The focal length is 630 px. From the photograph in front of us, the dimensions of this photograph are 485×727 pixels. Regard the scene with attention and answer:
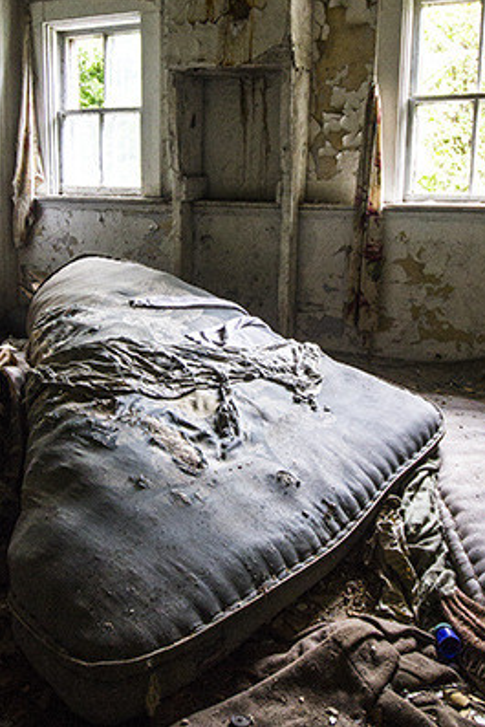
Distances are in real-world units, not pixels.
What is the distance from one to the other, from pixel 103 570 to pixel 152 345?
0.99 meters

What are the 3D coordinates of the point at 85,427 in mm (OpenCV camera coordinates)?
(-447, 168, 1807)

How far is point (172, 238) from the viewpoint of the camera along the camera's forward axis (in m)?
4.32

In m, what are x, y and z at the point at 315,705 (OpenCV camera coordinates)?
(0.16, 0.72, 1.47)

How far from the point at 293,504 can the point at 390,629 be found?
1.25ft

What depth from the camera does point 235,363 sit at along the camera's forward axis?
236 cm

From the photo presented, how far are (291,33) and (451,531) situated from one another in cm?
298

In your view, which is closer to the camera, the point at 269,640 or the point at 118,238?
the point at 269,640

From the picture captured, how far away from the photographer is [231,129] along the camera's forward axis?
4.20 metres

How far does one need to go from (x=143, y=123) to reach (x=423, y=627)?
12.5ft

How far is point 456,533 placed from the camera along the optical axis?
6.60 feet

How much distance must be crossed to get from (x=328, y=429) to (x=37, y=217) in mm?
3667

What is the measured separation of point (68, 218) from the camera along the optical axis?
479 cm

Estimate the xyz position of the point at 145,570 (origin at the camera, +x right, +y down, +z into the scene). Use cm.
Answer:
(-22, 45, 147)

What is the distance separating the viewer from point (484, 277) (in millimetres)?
3753

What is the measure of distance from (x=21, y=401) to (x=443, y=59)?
10.5 ft

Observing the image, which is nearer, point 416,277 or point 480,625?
point 480,625

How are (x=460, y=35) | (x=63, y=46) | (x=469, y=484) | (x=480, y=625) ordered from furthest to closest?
(x=63, y=46) → (x=460, y=35) → (x=469, y=484) → (x=480, y=625)

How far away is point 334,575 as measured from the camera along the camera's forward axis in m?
1.95

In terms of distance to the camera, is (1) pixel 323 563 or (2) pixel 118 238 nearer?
(1) pixel 323 563

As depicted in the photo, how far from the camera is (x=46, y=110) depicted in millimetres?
4778

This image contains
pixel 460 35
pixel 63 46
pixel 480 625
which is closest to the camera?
pixel 480 625

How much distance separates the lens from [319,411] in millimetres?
2255
